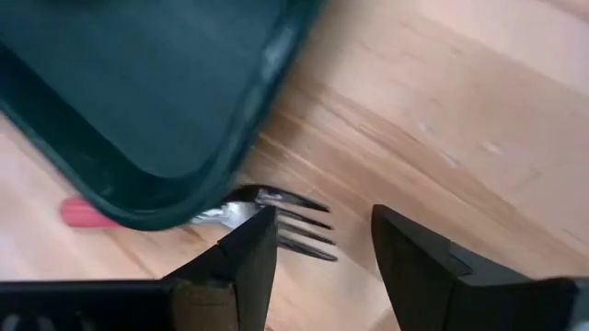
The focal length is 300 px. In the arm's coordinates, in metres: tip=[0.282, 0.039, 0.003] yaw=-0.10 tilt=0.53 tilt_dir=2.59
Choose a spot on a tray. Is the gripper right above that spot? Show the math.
Tray: pixel (146, 83)
Spot straight below the gripper: (338, 209)
Offset right in the picture ≈ -0.099 m
Offset up in the picture ≈ 0.054 m
Picture right, in the arm's axes = (cos(yaw), sin(yaw)) = (cos(-0.10), sin(-0.10)) = (0.995, -0.100)
Picture up, in the arm's axes = (-sin(yaw), cos(yaw)) = (0.100, 0.995)
Move = offset right × picture right + offset up × picture up = -0.099 × (0.995, -0.100) + 0.054 × (0.100, 0.995) = (-0.093, 0.064) m
Target = tip + move = (0.282, 0.039) + (-0.093, 0.064) = (0.189, 0.103) m
Distance to move = √((-0.093)² + 0.064²) = 0.113 m
Lined up (within 0.02 m)? 0.113 ≥ 0.02, so no
